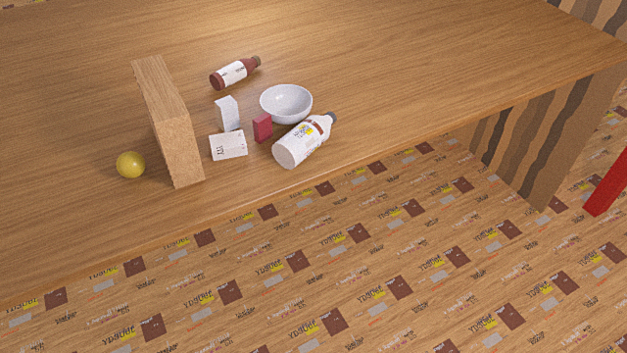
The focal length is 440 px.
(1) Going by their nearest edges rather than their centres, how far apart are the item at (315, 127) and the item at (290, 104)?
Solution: Approximately 0.7 inches
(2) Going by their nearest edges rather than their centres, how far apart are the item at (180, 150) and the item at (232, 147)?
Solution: Approximately 1.3 inches
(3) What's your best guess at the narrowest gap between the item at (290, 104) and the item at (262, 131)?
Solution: Approximately 0.5 inches
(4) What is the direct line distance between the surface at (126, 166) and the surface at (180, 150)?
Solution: Approximately 5.2 inches
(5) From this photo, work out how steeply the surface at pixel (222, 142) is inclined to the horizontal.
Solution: Approximately 0°
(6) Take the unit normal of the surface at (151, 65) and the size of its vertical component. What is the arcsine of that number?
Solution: Approximately 90°
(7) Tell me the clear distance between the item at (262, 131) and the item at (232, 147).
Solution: Approximately 0.9 inches
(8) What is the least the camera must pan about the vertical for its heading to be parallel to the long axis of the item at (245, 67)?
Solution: Approximately 43°
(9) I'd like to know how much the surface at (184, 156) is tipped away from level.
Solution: Approximately 90°
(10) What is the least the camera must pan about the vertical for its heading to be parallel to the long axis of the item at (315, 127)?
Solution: Approximately 38°
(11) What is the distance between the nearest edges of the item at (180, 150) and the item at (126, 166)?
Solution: Approximately 1.5 inches
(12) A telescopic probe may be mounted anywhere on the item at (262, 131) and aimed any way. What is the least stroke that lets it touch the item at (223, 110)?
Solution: Approximately 2.4 inches
